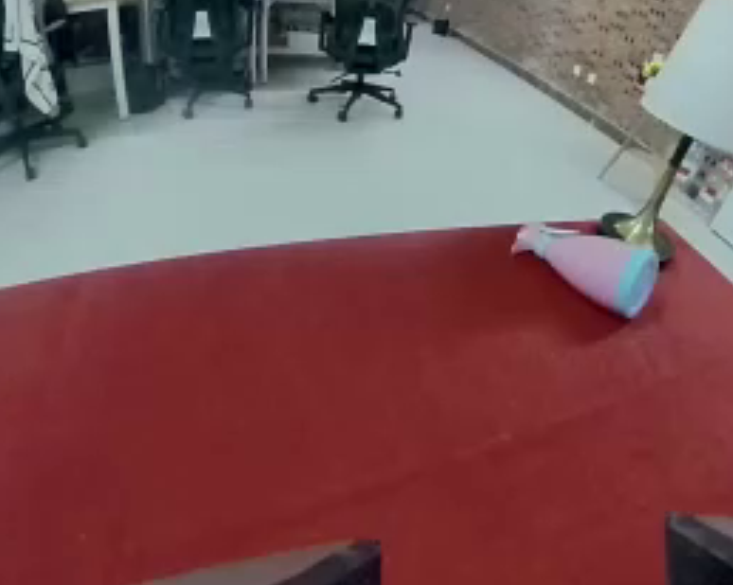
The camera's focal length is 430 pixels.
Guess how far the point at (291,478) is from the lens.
The camera is 0.321 m from the point at (291,478).
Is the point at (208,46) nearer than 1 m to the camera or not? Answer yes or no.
No.
